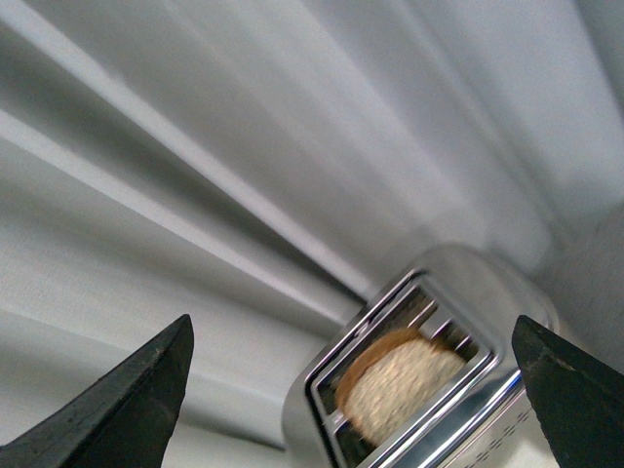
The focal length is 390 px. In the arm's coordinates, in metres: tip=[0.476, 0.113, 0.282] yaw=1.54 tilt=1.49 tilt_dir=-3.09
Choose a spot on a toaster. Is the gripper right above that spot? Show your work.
Toaster: pixel (439, 390)
Going straight down, the gripper lands: below the image
Error right in the image ≈ -0.070 m
Error up in the image ≈ 0.095 m
Image right, in the arm's axes = (cos(yaw), sin(yaw)) = (cos(1.54), sin(1.54)) = (0.031, 1.000)
Image up, in the arm's axes = (-sin(yaw), cos(yaw)) = (-1.000, 0.031)
Move = error right · image right + error up · image up = -0.070 · (0.031, 1.000) + 0.095 · (-1.000, 0.031) = (-0.097, -0.067) m
New position = tip + move = (0.476, 0.113) + (-0.097, -0.067) = (0.379, 0.046) m
Length of the move = √((-0.097)² + (-0.067)²) = 0.118 m
Lined up (within 0.02 m)? 0.118 ≥ 0.02, so no
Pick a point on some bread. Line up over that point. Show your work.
Bread: pixel (399, 384)
Going straight down, the gripper lands: below the image
Error right in the image ≈ -0.096 m
Error up in the image ≈ 0.107 m
Image right, in the arm's axes = (cos(yaw), sin(yaw)) = (cos(1.54), sin(1.54)) = (0.031, 1.000)
Image up, in the arm's axes = (-sin(yaw), cos(yaw)) = (-1.000, 0.031)
Move = error right · image right + error up · image up = -0.096 · (0.031, 1.000) + 0.107 · (-1.000, 0.031) = (-0.110, -0.093) m
New position = tip + move = (0.476, 0.113) + (-0.110, -0.093) = (0.366, 0.020) m
Length of the move = √((-0.110)² + (-0.093)²) = 0.144 m
Lined up before the move (within 0.02 m)? 0.144 ≥ 0.02, so no
